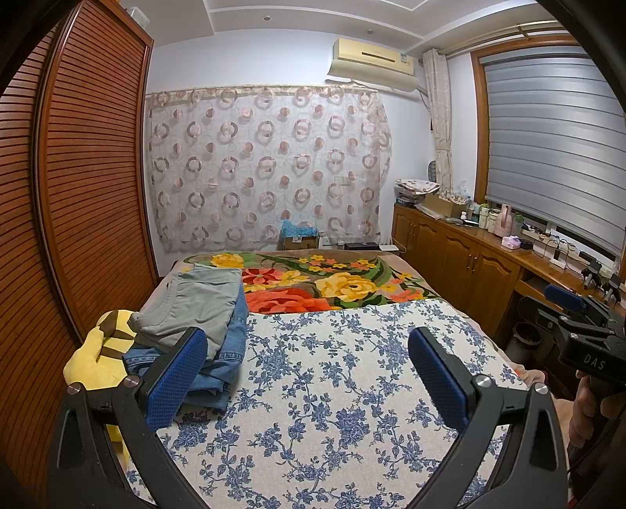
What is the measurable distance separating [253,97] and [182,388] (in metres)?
2.270

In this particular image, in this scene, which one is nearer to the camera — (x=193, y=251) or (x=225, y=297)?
(x=225, y=297)

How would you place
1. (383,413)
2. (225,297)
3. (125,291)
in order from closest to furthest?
1. (383,413)
2. (225,297)
3. (125,291)

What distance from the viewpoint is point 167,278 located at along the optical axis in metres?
1.207

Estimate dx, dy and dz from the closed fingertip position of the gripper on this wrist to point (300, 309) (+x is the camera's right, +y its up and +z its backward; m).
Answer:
(-0.027, -0.159, -0.871)

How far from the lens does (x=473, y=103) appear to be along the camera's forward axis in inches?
54.35

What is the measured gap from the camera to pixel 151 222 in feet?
6.409

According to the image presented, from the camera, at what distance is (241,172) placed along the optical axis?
6.469 feet

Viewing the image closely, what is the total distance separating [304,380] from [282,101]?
2.166 m

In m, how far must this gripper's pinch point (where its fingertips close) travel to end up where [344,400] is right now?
0.271

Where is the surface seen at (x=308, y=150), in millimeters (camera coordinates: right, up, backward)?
(11, 1006, -2008)

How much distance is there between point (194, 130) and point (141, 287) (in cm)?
146.8

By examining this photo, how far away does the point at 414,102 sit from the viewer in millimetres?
1930

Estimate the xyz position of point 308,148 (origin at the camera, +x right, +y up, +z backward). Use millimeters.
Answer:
(15, 1027, -1999)

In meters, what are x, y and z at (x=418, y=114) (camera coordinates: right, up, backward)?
(1.157, 1.558, -1.984)

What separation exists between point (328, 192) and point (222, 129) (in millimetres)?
1136

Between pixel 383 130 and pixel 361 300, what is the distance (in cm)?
178.2

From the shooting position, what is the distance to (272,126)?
73.36 inches

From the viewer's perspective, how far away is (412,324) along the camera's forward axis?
49.7cm

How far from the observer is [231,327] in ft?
1.182

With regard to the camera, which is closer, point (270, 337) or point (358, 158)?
point (270, 337)

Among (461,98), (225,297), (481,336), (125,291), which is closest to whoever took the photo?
(225,297)

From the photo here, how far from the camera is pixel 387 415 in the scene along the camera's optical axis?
0.972 feet

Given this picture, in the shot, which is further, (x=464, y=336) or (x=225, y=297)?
(x=464, y=336)

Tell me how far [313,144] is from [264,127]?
47.0cm

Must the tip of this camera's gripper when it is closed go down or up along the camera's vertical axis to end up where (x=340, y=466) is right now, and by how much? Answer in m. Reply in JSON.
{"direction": "down", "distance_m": 0.222}

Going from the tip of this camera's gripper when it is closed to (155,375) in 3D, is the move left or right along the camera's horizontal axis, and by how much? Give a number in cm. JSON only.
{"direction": "left", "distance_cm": 5.2}
